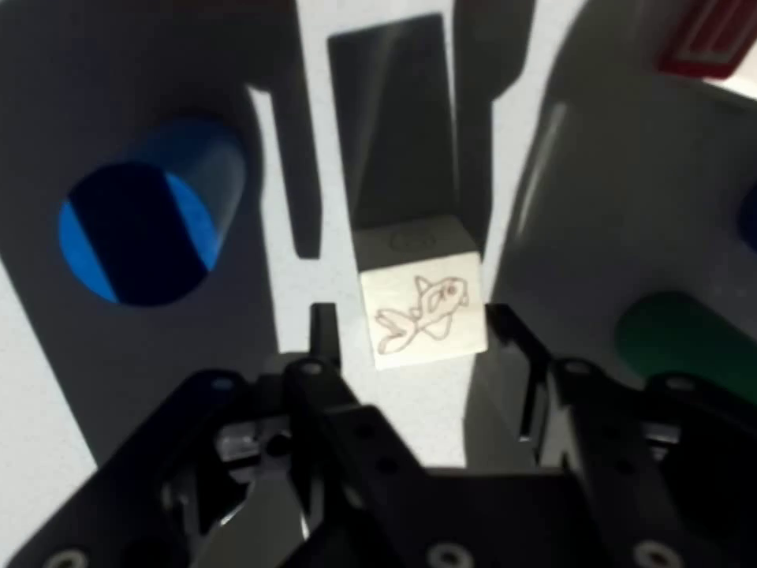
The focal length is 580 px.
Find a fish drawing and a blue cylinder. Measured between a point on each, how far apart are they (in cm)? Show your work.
Fish drawing: pixel (426, 318), depth ≈ 14.8 cm
Blue cylinder: pixel (150, 207), depth ≈ 10.4 cm
Offset across the image ≈ 6.3 cm
Depth offset = 14.8 - 10.4 = 4.4 cm
Distance = sqrt(offset across the image^2 + depth offset^2) = sqrt(6.3^2 + 4.4^2) = 7.7 cm
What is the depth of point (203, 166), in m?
0.116
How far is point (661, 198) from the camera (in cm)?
16.6
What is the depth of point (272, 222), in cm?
16.9
